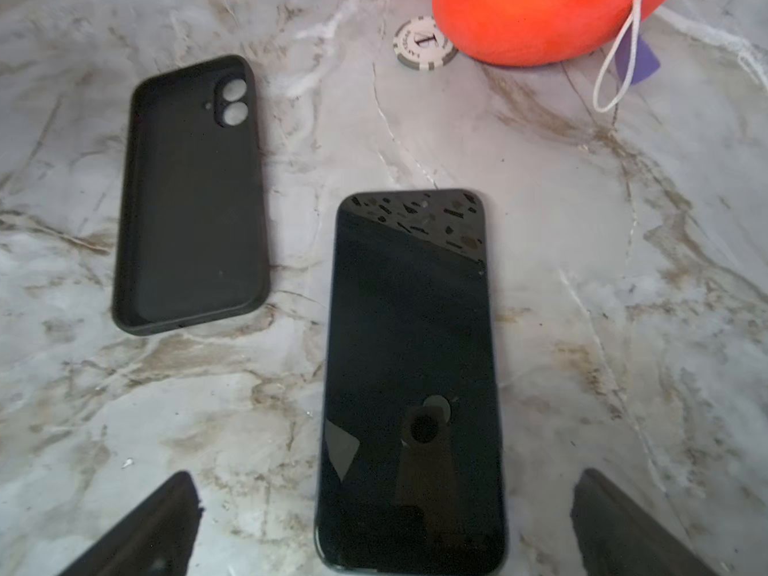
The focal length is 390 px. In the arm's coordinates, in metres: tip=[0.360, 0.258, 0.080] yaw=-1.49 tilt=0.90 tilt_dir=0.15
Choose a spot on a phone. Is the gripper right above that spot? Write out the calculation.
Phone: pixel (408, 507)
Where the gripper would land: (398, 479)
Error right in the image ≈ 0.003 m
Error up in the image ≈ -0.008 m
Image right, in the arm's axes = (cos(yaw), sin(yaw)) = (cos(-1.49), sin(-1.49)) = (0.081, -0.997)
Image up, in the arm's axes = (-sin(yaw), cos(yaw)) = (0.997, 0.081)
Move = error right · image right + error up · image up = 0.003 · (0.081, -0.997) + (-0.008) · (0.997, 0.081) = (-0.008, -0.004) m
Goal = tip + move = (0.360, 0.258) + (-0.008, -0.004) = (0.352, 0.254) m
Length of the move = √((-0.008)² + (-0.004)²) = 0.009 m
Lined up (within 0.02 m)? 0.009 < 0.02, so yes
